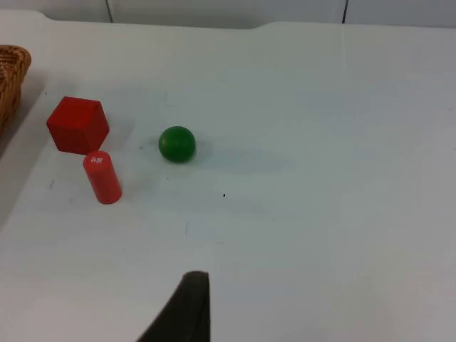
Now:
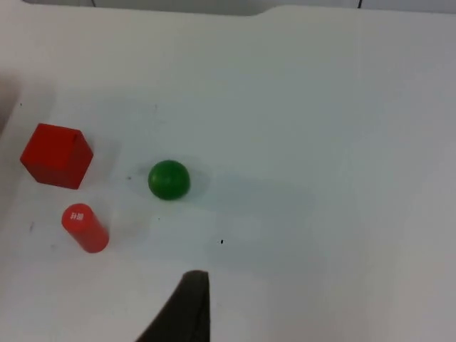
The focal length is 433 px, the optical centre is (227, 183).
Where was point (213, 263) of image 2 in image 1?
[216, 212]
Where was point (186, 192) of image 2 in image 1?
[192, 157]
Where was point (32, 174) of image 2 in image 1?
[55, 140]
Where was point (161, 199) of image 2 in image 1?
[169, 161]
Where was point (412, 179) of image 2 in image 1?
[394, 149]
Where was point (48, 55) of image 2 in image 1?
[72, 56]
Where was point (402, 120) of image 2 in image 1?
[384, 104]
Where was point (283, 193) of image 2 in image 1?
[279, 159]
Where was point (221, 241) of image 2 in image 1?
[224, 195]
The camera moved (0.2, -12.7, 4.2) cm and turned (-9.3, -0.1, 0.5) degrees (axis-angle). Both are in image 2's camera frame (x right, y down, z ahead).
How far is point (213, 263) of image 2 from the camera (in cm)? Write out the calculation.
In image 1: (216, 212)
Lens distortion: small
With the camera's turn undone = (216, 212) rotated by (9.3, 0.1, -0.5) degrees = (217, 142)
Parallax in y = 142 - 263 = -121 px
Pixels from centre = 142 - 183 = -41 px
Depth = (focal length × move down - pixels from centre × move ahead) / parallax = (433 × (-12.7) - (-41) × 4.2) / (-121) = (-5499.1 - (-172.2)) / (-121) = -5326.9 / (-121) = 44.0 cm
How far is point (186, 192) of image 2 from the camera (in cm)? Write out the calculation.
In image 1: (192, 157)
Lens distortion: small
With the camera's turn undone = (192, 157) rotated by (9.3, 0.1, -0.5) degrees = (191, 85)
Parallax in y = 85 - 192 = -107 px
Pixels from centre = 85 - 183 = -98 px
Depth = (focal length × move down - pixels from centre × move ahead) / parallax = (433 × (-12.7) - (-98) × 4.2) / (-107) = (-5499.1 - (-411.6)) / (-107) = -5087.5 / (-107) = 47.5 cm
